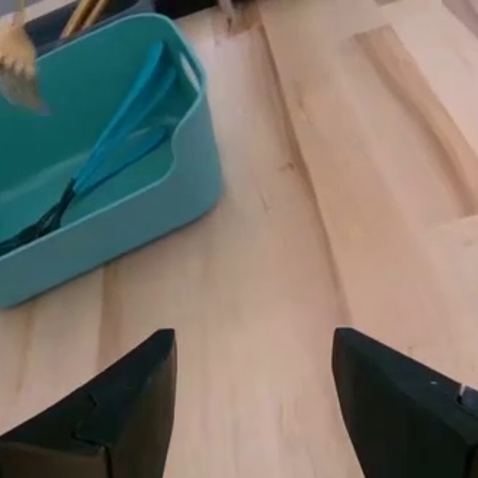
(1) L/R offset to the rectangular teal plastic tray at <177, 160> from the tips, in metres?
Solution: 0.031 metres left
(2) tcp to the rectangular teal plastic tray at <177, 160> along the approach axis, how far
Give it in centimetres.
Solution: approx. 15.7 centimetres
